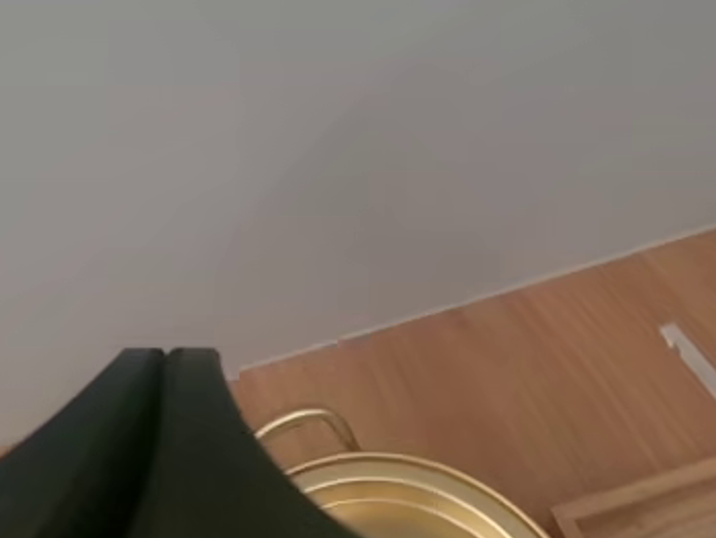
<question>i need the depth for the spot at pixel (x=219, y=162)</question>
<answer>369 mm</answer>
<question>Could you estimate how far the spot at pixel (x=708, y=29) is from the camera?</question>
<answer>417 mm</answer>
<question>Say which is more distant from the camera: the spot at pixel (x=616, y=232) or the spot at pixel (x=586, y=29).</question>
<answer>the spot at pixel (x=616, y=232)</answer>
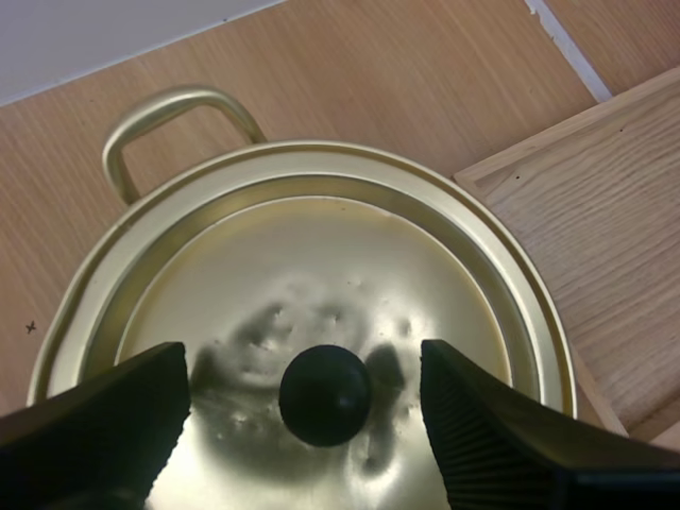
<question>i need the depth for the looped handle at (x=167, y=106)</question>
<answer>130 mm</answer>
<question>Could you estimate how far the small round black knob at (x=325, y=394) is from the camera?</question>
<answer>105 mm</answer>
<question>Say which is more distant from the camera: the spot at pixel (x=374, y=233) or the spot at pixel (x=619, y=427).</question>
<answer>the spot at pixel (x=619, y=427)</answer>
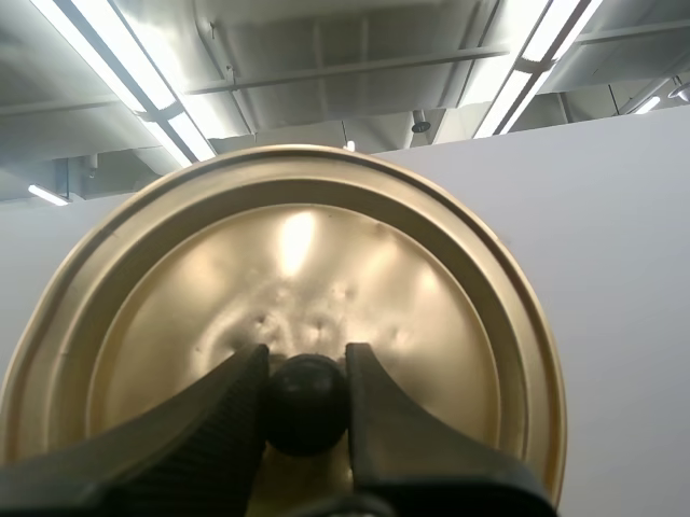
<question>i need the depth for the spot at pixel (x=61, y=173)</question>
<answer>1980 mm</answer>
<question>Could you estimate how far the spot at pixel (x=522, y=25) is from the camera?</question>
<answer>1149 mm</answer>
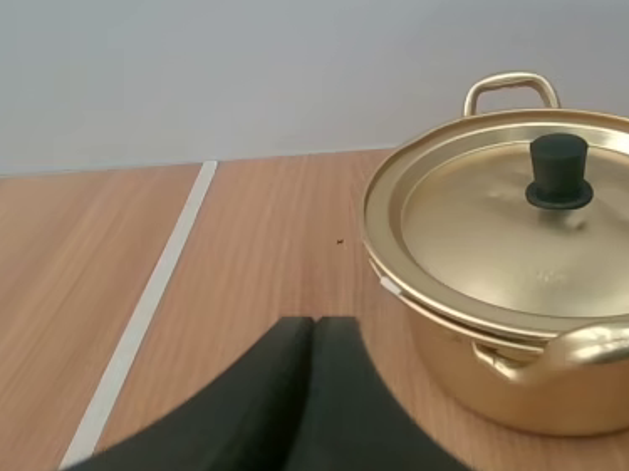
<question>i need the depth for the black knob at (x=562, y=170)</question>
<answer>251 mm</answer>
<question>Could you estimate how far the spot at pixel (x=346, y=215) is from the camera?</question>
<answer>421 mm</answer>
